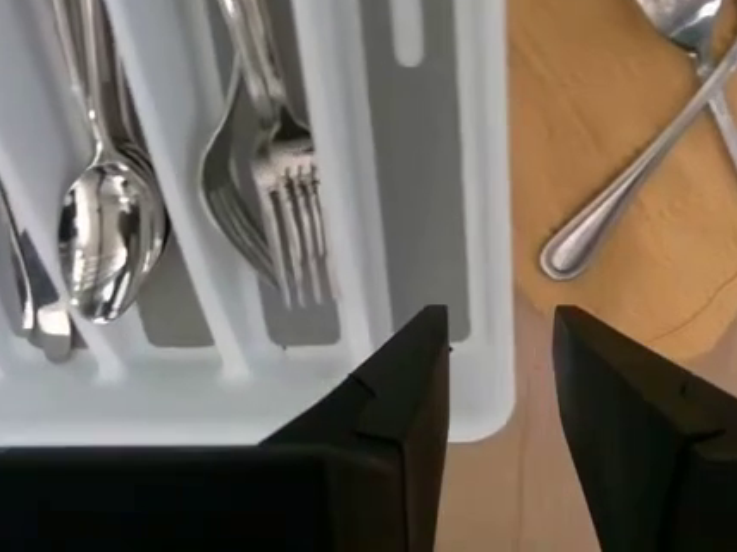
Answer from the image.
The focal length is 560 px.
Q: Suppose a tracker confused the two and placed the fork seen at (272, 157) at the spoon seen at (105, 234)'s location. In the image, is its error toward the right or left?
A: Left
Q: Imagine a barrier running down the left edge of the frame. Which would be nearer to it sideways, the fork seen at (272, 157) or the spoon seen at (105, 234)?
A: The spoon
